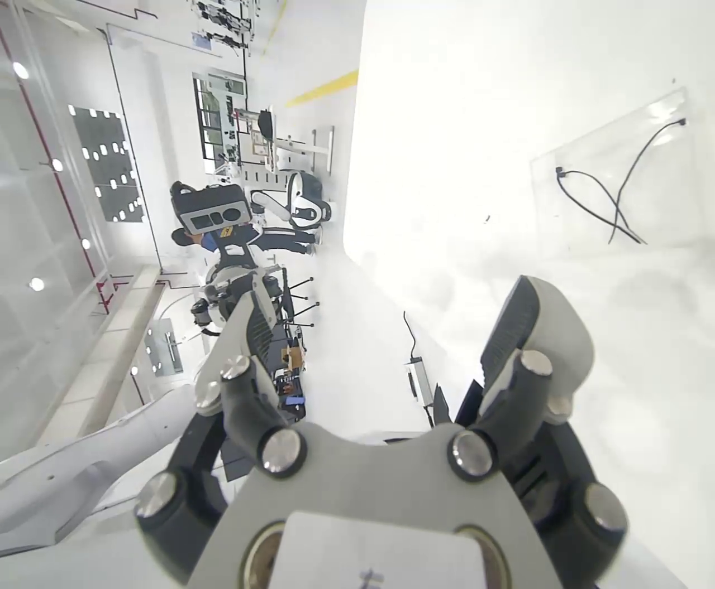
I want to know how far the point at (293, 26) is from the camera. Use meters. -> 3.396 meters
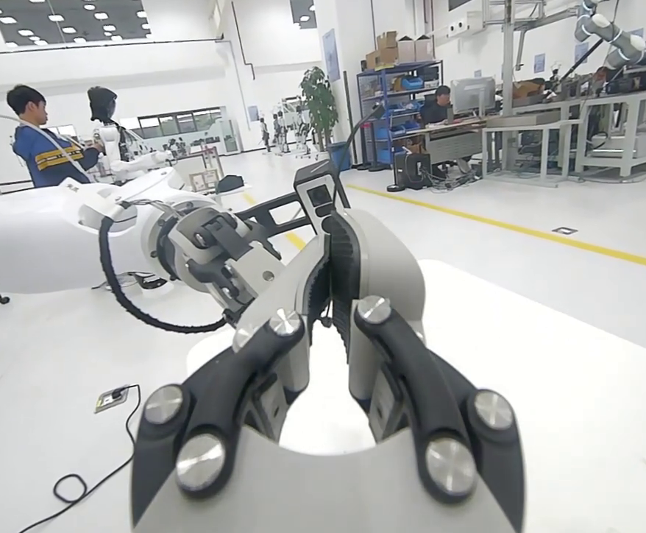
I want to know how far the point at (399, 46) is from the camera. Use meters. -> 4.267 meters
